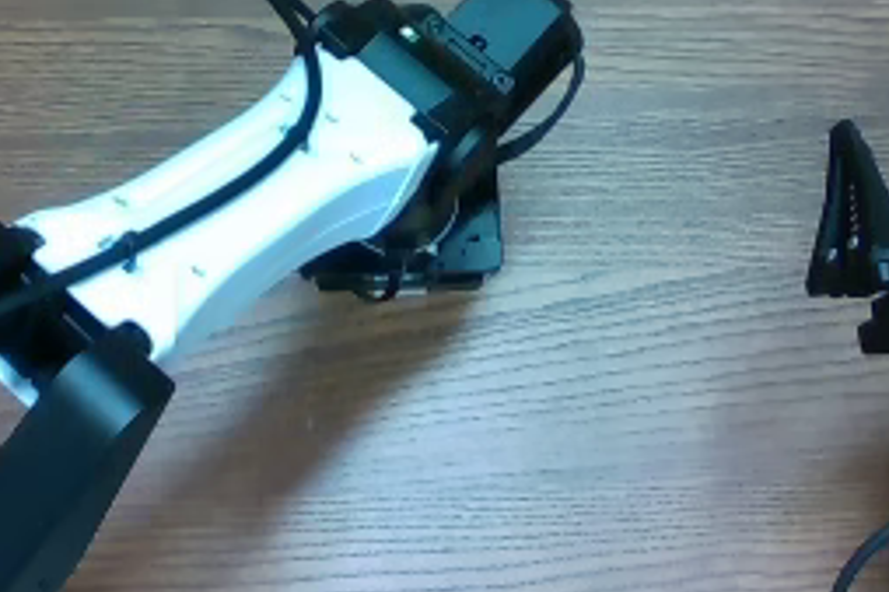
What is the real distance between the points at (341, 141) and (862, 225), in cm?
26.2
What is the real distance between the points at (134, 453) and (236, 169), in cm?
10.7
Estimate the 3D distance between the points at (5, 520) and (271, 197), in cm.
13.7
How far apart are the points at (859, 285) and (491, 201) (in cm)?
18.3
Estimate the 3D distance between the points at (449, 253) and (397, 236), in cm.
5.2
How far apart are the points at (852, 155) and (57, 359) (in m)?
0.40
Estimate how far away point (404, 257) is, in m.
0.76
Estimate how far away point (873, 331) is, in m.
0.72
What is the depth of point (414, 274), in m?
0.78
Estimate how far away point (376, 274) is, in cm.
77.9
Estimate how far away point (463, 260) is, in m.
0.78
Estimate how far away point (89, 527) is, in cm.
47.9
